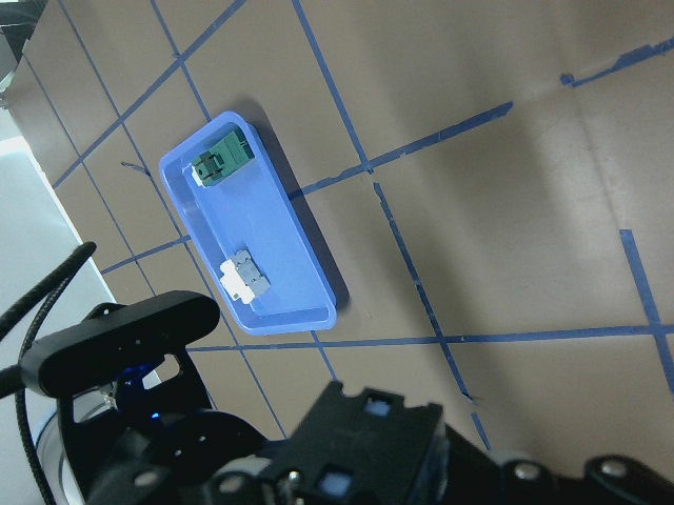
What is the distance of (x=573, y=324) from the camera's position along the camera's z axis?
500 millimetres

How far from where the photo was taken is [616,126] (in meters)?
0.401

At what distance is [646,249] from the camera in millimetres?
426

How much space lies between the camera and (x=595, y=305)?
476mm

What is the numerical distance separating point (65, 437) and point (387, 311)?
0.460 m

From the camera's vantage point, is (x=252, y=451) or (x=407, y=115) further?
(x=407, y=115)

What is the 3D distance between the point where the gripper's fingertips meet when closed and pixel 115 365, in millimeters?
133

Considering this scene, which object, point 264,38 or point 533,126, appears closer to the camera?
point 533,126

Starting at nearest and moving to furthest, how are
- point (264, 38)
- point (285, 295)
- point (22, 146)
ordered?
point (264, 38) < point (285, 295) < point (22, 146)

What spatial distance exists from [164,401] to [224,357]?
0.799 m

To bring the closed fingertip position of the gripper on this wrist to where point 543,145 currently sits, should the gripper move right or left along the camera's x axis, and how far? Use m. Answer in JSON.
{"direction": "right", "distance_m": 0.173}

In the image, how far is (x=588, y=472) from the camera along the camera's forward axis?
4.27 inches

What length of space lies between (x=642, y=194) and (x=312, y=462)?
405 mm

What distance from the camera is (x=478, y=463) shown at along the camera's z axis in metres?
0.123

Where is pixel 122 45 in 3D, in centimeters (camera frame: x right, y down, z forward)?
(-34.5, -33.0, 77.8)

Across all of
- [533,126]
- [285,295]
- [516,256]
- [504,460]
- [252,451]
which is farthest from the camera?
[285,295]

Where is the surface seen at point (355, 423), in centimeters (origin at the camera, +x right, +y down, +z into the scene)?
(0.4, 4.4, 12.7)

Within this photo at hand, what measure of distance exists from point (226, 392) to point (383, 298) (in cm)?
59.1

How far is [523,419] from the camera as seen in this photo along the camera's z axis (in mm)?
592

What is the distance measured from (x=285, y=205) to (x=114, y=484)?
56.5 cm

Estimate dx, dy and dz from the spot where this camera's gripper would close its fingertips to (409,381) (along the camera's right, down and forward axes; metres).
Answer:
(0.087, 0.125, 0.534)

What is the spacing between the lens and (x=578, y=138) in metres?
0.422

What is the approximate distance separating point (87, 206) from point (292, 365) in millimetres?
636

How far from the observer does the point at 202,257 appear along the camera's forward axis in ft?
2.795

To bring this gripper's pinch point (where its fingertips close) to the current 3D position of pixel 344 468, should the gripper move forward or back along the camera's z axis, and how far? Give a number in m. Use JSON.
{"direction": "back", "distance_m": 0.047}

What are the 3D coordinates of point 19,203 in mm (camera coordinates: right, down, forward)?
(-967, -149, 1476)

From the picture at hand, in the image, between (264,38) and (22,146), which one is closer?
(264,38)
